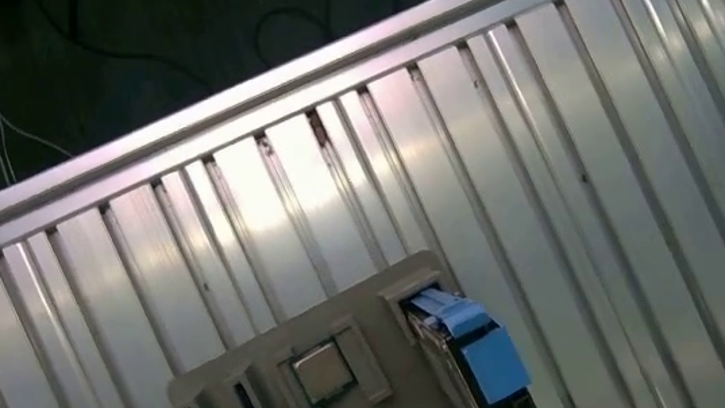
> If the disk at (478,353) were pushed toward the right edge of the photo, would it get horizontally farther from the chip at (324,373)?
Yes
> After turning the image a quarter turn clockwise, would the disk at (478,353) sit above or below the chip at (324,373)?
Below
> If an editor dragged the two together until they overlapped, respecting occlusion by depth, which of the disk at (478,353) or the chip at (324,373) would get covered?
The chip
